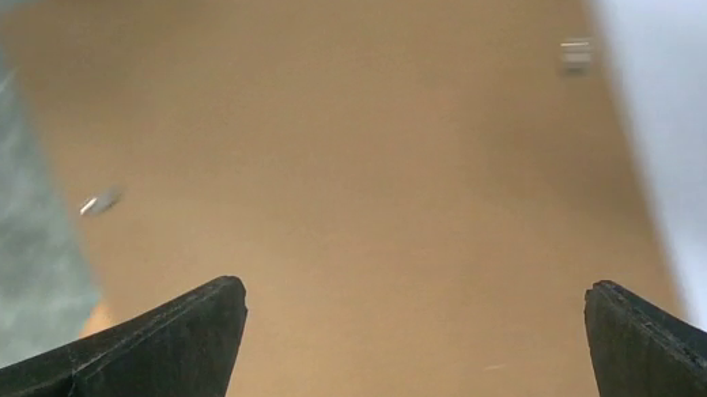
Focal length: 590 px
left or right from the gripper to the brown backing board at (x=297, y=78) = left
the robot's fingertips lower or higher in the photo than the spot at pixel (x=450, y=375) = higher
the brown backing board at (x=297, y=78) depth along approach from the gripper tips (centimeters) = 18
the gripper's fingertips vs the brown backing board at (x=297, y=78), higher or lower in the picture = lower
